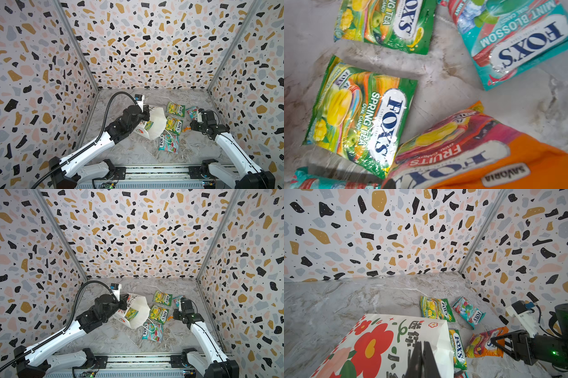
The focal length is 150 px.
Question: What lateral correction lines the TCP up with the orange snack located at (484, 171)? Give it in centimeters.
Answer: right by 2.8

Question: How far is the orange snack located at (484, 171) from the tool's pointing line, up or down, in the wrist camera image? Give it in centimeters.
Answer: up by 2.5

